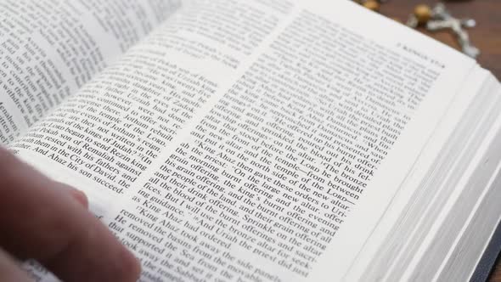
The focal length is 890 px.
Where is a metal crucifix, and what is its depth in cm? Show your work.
Pixel: (449, 24)
Opposite edges: (413, 14), (479, 50)
Size in the image = sqrt((479 - 413)**2 + (50 - 14)**2) = 75 px
True size ~ 3.2 cm
Distance = focal length * true size / size in the image = 890 * 3.2 / 75 = 38.0 cm
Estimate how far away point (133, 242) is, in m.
0.289
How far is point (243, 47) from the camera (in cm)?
34.6
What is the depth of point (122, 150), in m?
0.309
